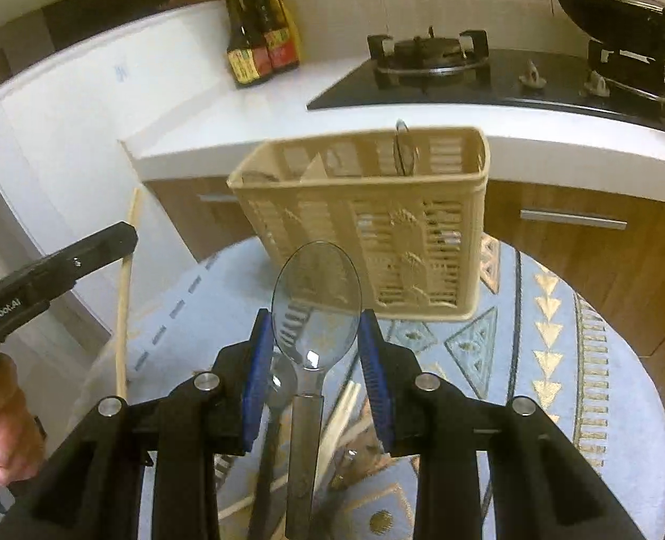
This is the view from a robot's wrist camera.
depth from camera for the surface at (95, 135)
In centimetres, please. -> Maybe 42.4 centimetres.
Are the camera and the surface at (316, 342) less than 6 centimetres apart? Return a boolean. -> False
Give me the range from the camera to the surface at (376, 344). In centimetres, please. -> It's 10.3 centimetres away.
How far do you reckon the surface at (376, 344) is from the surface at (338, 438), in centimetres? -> Approximately 16.1 centimetres.
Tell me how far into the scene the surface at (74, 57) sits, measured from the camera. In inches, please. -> Looks like 13.1 inches.
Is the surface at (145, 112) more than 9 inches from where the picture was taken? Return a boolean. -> True
